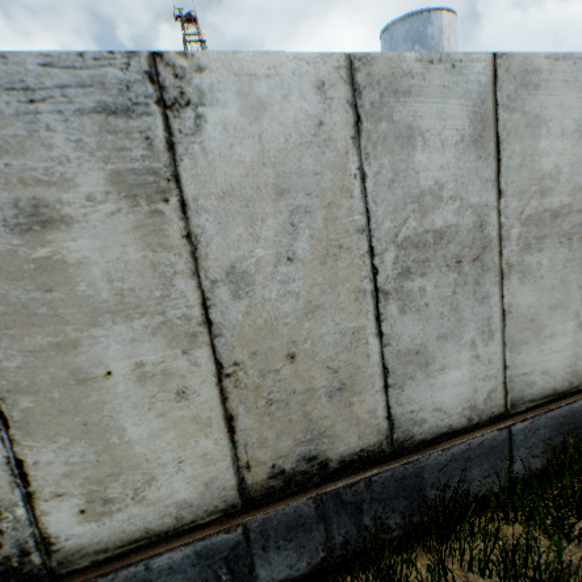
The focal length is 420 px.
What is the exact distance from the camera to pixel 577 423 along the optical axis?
3860mm

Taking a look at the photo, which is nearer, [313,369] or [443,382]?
[313,369]

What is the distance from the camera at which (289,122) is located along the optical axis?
278 centimetres

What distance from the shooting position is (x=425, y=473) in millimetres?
3323

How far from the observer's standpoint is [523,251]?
3489mm

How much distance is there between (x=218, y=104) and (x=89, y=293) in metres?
1.35

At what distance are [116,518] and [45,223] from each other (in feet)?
6.02

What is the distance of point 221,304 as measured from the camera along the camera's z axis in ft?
8.94

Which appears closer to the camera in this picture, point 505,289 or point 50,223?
point 50,223

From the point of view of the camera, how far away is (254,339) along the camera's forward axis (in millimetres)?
2811

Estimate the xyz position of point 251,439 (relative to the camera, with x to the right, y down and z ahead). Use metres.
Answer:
(-0.27, 1.04, 2.86)

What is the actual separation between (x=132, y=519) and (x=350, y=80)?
3194 millimetres

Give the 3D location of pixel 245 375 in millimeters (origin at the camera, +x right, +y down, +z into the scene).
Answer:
(-305, 577, 2809)

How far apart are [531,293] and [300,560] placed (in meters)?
2.90

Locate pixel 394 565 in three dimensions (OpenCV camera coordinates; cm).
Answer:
(78, 207, 296)

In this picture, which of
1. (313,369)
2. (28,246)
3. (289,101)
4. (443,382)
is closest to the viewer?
(28,246)

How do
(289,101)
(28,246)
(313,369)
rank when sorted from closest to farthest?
(28,246), (289,101), (313,369)

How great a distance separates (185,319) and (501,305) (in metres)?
2.56

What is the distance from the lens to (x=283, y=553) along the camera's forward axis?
2.97m

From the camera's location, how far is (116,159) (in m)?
2.48

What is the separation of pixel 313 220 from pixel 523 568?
307 cm

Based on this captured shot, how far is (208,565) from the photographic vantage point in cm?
279

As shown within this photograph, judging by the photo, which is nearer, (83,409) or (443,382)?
(83,409)
